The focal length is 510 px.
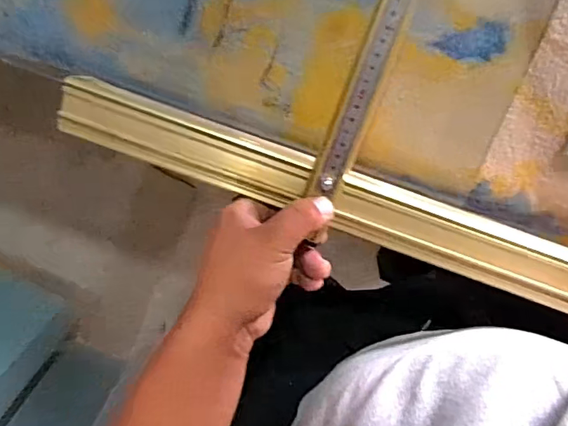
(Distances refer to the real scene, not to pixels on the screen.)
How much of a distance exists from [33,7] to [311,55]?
0.255 m

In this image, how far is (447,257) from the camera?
44.6cm

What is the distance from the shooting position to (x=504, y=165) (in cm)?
45.4

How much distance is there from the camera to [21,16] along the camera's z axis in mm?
445

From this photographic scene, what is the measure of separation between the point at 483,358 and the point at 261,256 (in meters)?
0.172

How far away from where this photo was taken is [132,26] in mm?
444

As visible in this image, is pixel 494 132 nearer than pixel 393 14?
No

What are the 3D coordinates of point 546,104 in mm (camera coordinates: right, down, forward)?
(219, -91, 434)

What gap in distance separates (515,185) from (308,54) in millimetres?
216

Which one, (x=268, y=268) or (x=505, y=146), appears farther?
(x=505, y=146)

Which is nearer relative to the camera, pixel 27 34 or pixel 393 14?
pixel 393 14

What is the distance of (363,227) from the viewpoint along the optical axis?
1.425ft

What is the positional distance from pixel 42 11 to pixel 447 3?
35.3cm

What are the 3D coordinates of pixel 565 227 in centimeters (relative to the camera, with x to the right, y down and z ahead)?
(25.1, 1.3, 46.5)

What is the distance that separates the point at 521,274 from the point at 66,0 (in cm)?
46.2

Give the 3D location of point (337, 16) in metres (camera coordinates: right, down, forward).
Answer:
(0.045, -0.166, 0.425)

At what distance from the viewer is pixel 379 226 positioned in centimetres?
43.5

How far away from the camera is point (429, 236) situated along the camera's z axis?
442 mm

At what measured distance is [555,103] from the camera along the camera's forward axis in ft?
1.421

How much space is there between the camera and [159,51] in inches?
17.59

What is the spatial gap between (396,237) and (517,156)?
0.128 m
